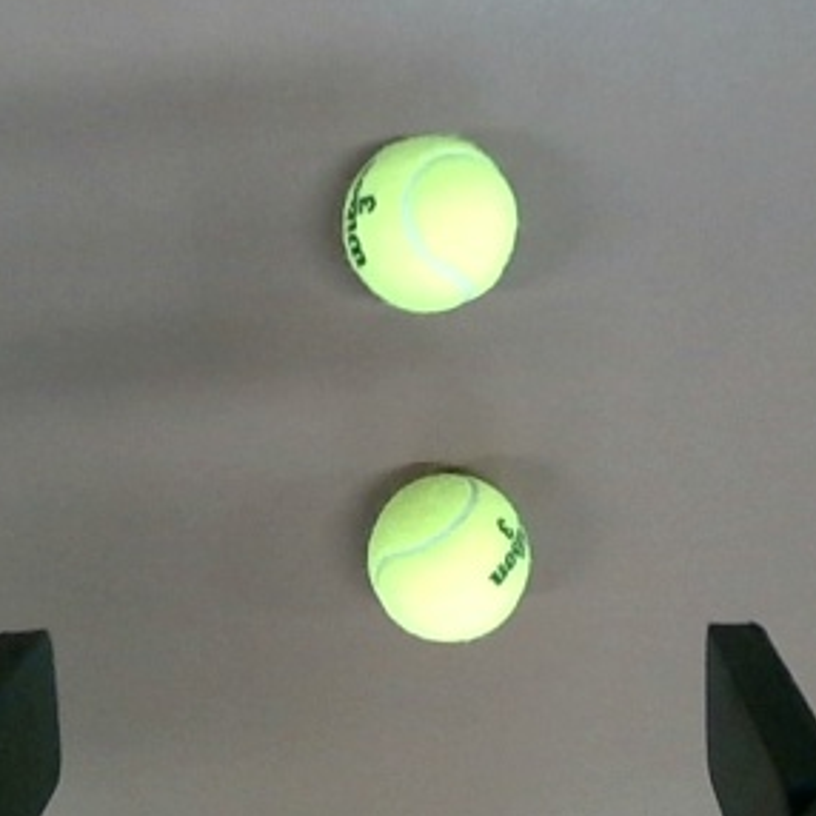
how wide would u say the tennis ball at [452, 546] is 66 millimeters
